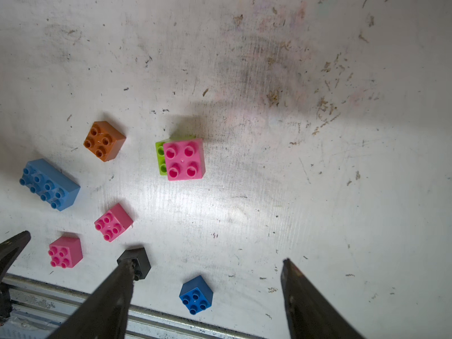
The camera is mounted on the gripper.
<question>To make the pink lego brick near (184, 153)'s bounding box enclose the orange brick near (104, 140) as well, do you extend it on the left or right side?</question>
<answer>left</answer>
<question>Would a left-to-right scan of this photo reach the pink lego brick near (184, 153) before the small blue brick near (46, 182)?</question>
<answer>no</answer>
